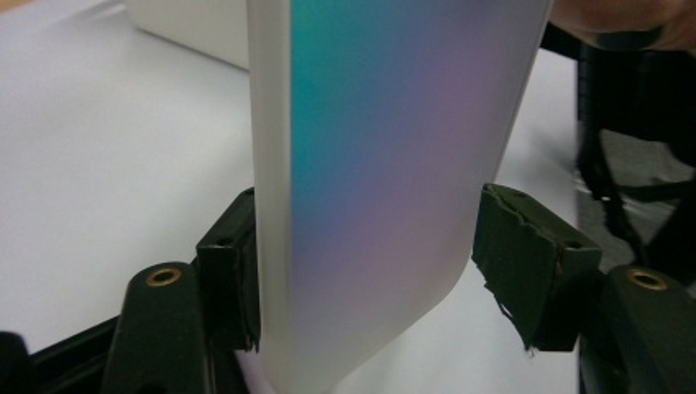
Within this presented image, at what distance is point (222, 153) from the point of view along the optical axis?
243 millimetres

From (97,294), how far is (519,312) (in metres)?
0.189

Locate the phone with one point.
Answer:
[394, 164]

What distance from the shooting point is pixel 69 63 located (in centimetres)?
28.0

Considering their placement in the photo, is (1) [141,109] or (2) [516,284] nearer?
(2) [516,284]

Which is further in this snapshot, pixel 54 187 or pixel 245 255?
pixel 54 187

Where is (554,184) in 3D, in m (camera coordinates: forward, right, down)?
(0.268, 0.155, -0.010)

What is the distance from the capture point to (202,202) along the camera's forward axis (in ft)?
0.708

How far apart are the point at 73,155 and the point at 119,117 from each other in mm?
41

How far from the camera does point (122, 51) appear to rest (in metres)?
0.298

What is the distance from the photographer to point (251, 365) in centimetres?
16.5

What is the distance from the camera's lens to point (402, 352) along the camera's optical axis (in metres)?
0.177

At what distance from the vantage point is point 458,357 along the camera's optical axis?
0.589ft

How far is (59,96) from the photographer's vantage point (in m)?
0.256

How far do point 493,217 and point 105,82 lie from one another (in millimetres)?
301

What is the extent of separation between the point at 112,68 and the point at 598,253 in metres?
0.340

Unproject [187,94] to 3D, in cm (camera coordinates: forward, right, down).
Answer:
(27.5, -12.4, -8.0)
